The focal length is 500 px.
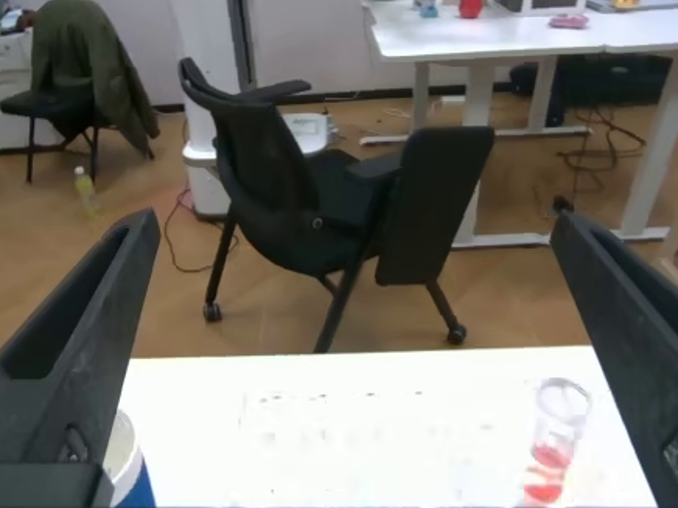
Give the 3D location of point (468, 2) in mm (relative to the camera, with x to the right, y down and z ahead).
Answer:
(426, -828, 1648)

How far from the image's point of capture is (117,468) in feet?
0.997

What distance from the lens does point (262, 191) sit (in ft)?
3.692

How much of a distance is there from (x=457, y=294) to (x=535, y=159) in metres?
1.076

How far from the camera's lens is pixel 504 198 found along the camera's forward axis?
6.928 ft

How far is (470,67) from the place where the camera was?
1.457 meters

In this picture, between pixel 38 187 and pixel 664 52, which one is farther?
pixel 38 187

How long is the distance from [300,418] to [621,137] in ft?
8.832

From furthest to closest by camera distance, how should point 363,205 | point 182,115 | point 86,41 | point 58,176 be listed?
point 182,115 → point 58,176 → point 86,41 → point 363,205

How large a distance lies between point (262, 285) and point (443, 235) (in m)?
0.827

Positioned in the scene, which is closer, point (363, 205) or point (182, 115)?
point (363, 205)

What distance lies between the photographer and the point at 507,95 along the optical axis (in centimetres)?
308.6

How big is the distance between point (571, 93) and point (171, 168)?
2.212 meters

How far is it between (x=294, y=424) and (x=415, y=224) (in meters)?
0.672

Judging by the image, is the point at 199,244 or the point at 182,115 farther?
the point at 182,115

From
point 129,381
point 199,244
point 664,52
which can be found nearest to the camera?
point 129,381

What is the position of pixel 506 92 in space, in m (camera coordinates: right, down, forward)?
(1.031, -1.001, 3.129)

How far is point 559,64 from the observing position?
2754 mm

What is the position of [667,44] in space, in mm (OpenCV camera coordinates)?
(856, -547, 1326)

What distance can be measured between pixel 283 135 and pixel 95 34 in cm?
176.5

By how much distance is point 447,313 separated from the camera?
4.558 feet

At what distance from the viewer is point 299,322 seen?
1.552 m

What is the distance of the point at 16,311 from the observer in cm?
164.0
